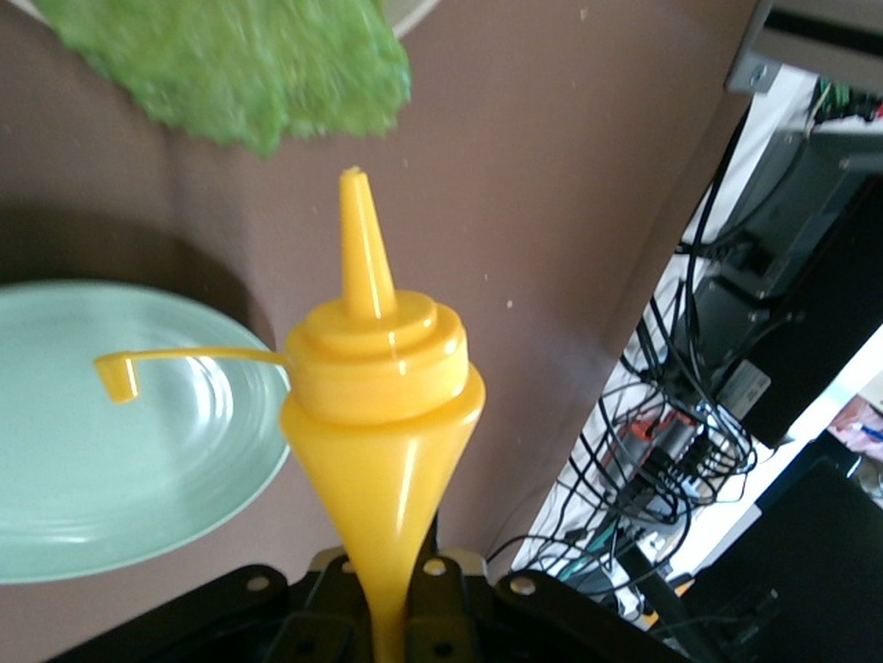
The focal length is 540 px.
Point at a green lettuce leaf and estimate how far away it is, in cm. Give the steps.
Location: (253, 72)
Edges: (108, 78), (409, 78)
Apparent size = 409 − 108 = 301 px
Actual size ≈ 10.0 cm
Distance = focal length × actual size ÷ apparent size = 540 × 10.0 ÷ 301 = 17.9 cm
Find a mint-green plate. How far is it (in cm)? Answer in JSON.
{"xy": [108, 484], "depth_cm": 30.1}
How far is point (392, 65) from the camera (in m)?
0.19
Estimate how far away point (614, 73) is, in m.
0.30
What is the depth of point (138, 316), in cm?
24.3
